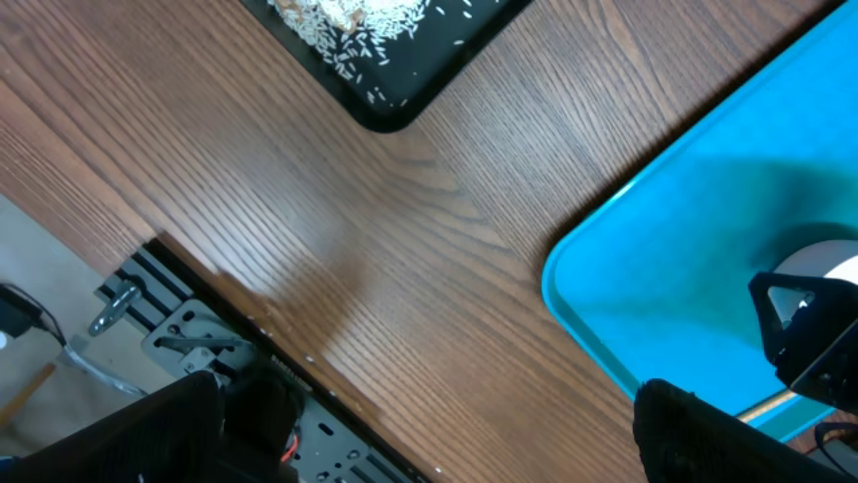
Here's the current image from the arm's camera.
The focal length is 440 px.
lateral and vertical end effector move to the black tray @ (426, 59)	0.3 cm to the left / 5.4 cm up
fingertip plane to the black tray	25.6 cm
